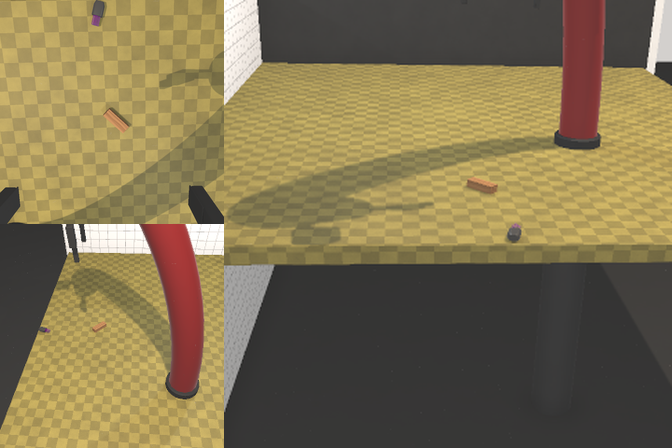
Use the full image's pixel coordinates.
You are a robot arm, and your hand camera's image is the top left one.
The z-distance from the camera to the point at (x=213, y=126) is 42 centimetres.
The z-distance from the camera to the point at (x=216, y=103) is 41 centimetres.
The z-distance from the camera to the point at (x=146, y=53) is 39 centimetres.
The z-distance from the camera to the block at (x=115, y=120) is 40 centimetres.
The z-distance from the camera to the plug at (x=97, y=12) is 36 centimetres.
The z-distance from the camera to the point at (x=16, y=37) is 38 centimetres.
